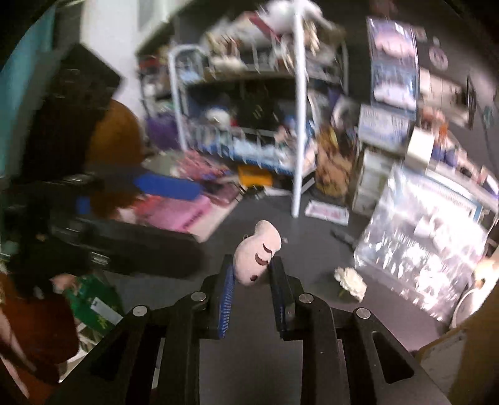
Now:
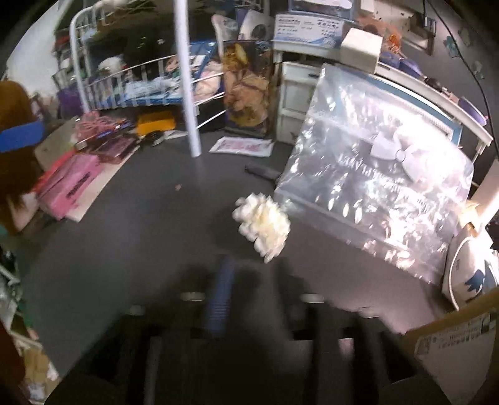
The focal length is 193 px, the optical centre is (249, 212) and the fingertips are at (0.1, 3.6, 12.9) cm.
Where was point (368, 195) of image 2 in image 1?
[408, 260]
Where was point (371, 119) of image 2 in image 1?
[418, 206]
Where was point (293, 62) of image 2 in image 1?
[371, 151]
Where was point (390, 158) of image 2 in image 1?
[425, 236]
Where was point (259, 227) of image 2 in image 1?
[350, 284]
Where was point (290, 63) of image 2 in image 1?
[368, 152]
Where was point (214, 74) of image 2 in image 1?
[312, 152]
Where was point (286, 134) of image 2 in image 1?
[358, 206]
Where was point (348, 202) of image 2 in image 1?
[395, 264]
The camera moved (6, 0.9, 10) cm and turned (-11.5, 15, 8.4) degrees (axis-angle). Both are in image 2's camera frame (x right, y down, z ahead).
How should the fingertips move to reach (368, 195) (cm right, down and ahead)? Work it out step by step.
Match in image 1: (408, 260)
Lens distortion: too large to triangulate
Estimated depth ≈ 15.9 cm
Right of the camera ≈ 11.5 cm
Down from the camera ≈ -1.6 cm
Offset = (right, down, depth) − fingertips = (11.5, -1.6, 15.9) − (0.1, 3.6, 12.9) = (11.4, -5.2, 3.0) cm
Between the fingers? no
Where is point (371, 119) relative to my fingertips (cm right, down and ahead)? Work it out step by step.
Match in image 1: (418, 206)
Lens distortion: too large to triangulate
Estimated depth ≈ 14.7 cm
Right of the camera ≈ 12.2 cm
Down from the camera ≈ -9.3 cm
Offset = (right, down, depth) − fingertips = (12.2, -9.3, 14.7) − (0.1, 3.6, 12.9) = (12.1, -12.9, 1.8) cm
Between the fingers? no
